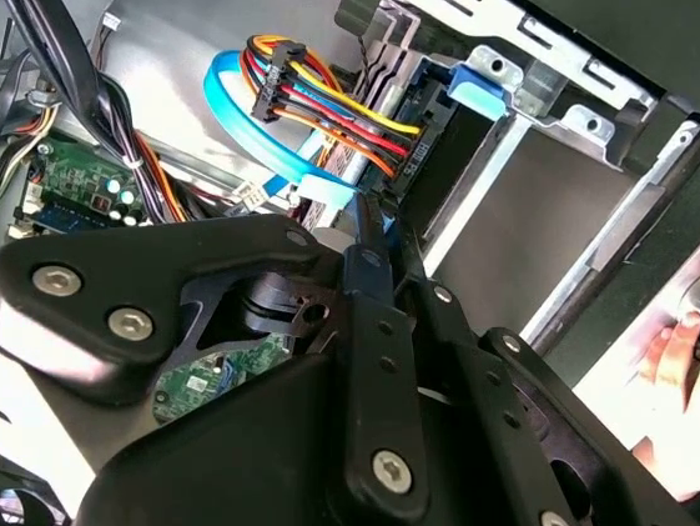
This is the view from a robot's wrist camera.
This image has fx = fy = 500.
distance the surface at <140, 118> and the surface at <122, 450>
around 27.3 cm
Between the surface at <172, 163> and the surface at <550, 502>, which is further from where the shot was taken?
the surface at <172, 163>
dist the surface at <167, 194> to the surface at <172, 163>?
around 7.0 cm
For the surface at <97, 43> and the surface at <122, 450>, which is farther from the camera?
the surface at <97, 43>
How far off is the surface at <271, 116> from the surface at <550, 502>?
around 12.6 cm
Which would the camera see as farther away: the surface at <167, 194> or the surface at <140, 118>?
the surface at <140, 118>
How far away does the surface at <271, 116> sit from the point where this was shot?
around 15.2 cm
